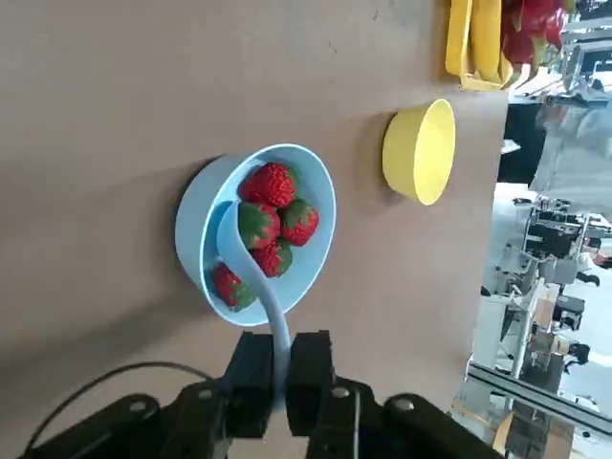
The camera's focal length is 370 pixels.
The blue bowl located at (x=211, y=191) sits 7.8 in from the camera.
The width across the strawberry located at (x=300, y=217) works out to 1.1 in.
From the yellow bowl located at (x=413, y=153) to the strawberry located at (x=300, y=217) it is 7.1 in.
